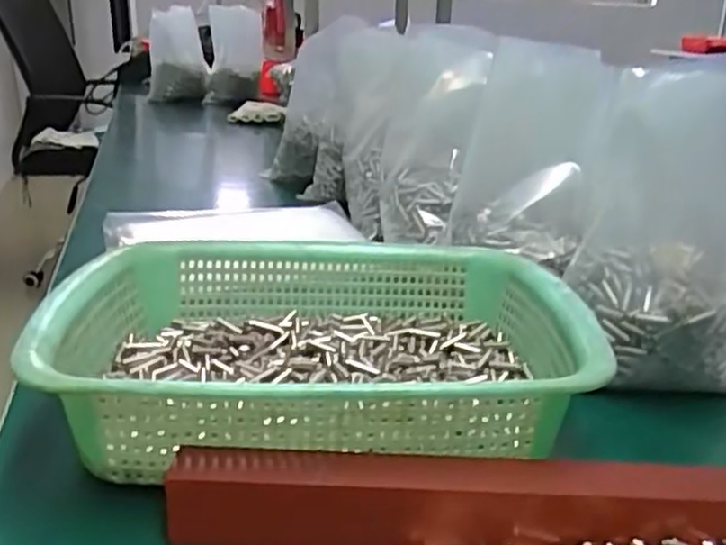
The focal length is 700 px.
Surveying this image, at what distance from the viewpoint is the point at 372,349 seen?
1.510 ft

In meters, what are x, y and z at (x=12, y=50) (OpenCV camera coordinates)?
(-0.977, -0.618, 1.995)

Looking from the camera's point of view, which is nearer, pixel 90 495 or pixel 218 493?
pixel 218 493

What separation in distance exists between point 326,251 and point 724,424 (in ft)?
0.978

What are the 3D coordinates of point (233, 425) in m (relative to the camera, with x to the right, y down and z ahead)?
(-0.061, 0.072, 0.330)

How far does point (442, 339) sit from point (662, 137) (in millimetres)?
200

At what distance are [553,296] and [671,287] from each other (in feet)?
0.259

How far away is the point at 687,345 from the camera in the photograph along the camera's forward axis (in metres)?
0.440

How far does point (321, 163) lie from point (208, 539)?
644 mm

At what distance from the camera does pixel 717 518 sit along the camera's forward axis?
319 millimetres

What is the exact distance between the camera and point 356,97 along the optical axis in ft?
2.882

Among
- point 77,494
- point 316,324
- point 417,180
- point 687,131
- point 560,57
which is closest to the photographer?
point 77,494

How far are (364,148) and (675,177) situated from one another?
1.347 ft

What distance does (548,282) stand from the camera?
1.483 ft

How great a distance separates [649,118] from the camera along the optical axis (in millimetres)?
455

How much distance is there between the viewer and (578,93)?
0.559 meters

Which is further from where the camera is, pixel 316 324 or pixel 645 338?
pixel 316 324

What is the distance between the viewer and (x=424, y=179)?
69.5 centimetres

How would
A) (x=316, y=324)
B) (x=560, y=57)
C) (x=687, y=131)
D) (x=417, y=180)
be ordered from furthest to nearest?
(x=417, y=180), (x=560, y=57), (x=316, y=324), (x=687, y=131)

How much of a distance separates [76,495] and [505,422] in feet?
0.694

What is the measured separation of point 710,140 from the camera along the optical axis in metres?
0.425

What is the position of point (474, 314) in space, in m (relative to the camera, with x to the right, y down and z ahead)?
(0.084, 0.032, 0.521)

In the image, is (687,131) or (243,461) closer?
(243,461)
